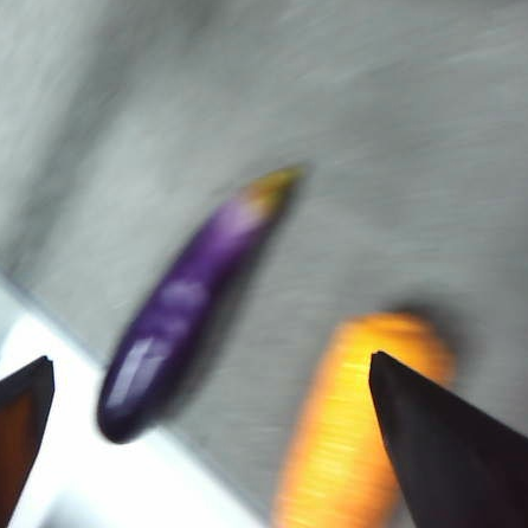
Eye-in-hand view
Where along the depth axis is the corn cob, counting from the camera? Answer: 234 mm
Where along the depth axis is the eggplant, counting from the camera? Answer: 306 mm
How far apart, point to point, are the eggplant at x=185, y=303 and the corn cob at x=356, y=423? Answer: 115 mm
